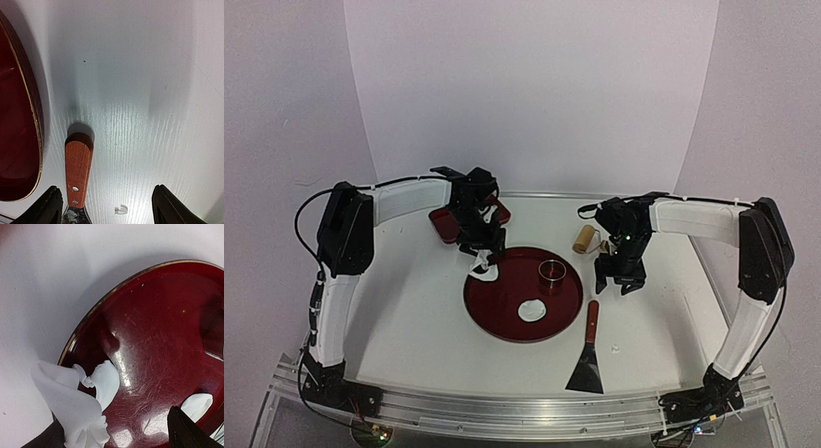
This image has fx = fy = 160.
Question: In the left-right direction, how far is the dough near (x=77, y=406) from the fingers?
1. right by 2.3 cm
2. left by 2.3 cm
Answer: 2

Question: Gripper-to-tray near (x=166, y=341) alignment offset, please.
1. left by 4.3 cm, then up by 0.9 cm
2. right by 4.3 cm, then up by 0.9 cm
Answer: 2

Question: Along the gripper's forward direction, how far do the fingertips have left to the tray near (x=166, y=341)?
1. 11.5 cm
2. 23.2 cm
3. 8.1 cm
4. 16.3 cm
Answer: 3

